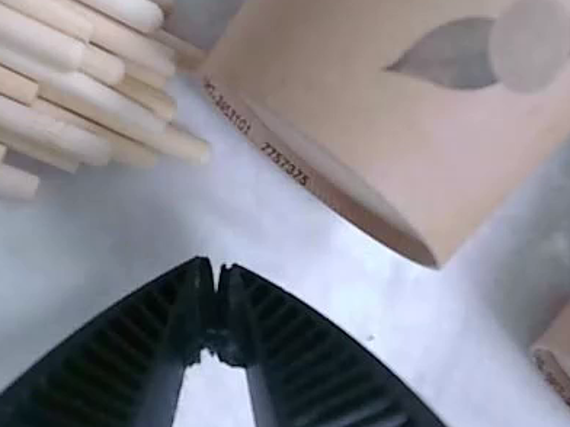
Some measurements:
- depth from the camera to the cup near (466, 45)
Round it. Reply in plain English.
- The camera is separated from the cup near (466, 45) by 11 cm.
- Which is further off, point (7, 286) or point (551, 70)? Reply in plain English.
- Checking point (7, 286) against point (551, 70), the farther from the camera turns out to be point (7, 286).
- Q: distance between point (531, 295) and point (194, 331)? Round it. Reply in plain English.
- Measured in 3D, the distance from point (531, 295) to point (194, 331) is 10 cm.
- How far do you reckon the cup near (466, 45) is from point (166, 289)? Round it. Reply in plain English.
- The Euclidean distance from the cup near (466, 45) to point (166, 289) measures 7 cm.
